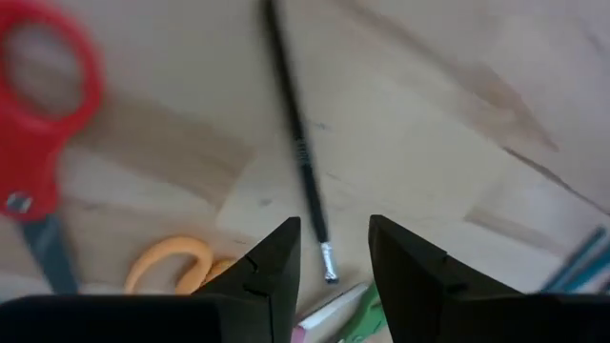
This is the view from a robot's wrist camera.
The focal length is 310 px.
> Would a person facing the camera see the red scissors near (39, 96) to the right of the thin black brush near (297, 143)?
yes
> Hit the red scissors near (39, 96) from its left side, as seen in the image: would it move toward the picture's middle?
yes
